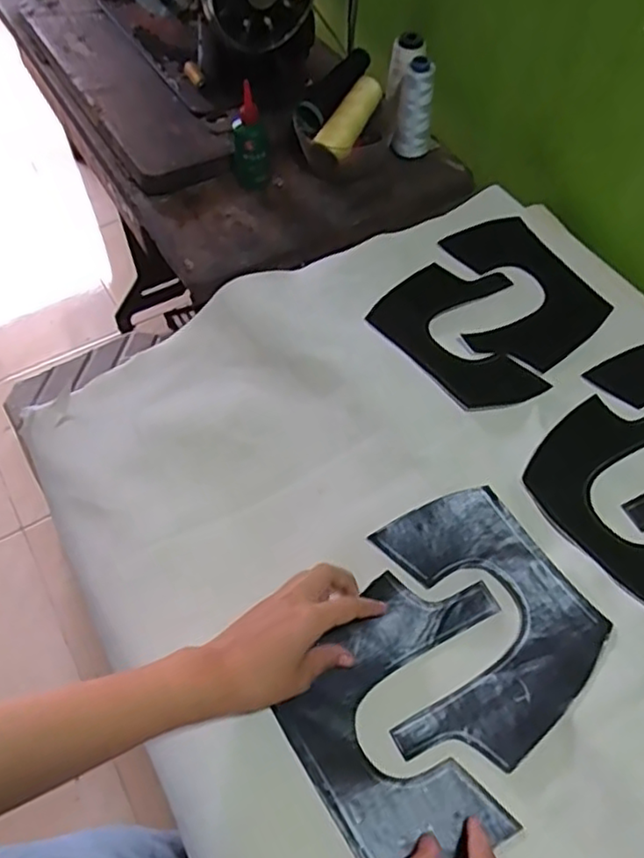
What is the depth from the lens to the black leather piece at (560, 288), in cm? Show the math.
Edges: (445, 238), (568, 354)
True size parallel to the image plane ~ 17.6 cm
Apparent size = sqrt((568 - 445)**2 + (354 - 238)**2) = 169 px
Focal length ~ 660 px
Distance = focal length * true size / apparent size = 660 * 17.6 / 169 = 68.7 cm
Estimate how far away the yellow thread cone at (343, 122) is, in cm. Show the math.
Edges: (379, 83), (328, 152)
True size parallel to the image plane ~ 10.2 cm
Apparent size = sqrt((379 - 328)**2 + (152 - 83)**2) = 86 px
Distance = focal length * true size / apparent size = 660 * 10.2 / 86 = 78.3 cm
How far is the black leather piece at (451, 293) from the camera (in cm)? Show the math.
Edges: (409, 277), (540, 394)
True size parallel to the image plane ~ 17.3 cm
Apparent size = sqrt((540 - 409)**2 + (394 - 277)**2) = 176 px
Distance = focal length * true size / apparent size = 660 * 17.3 / 176 = 64.9 cm
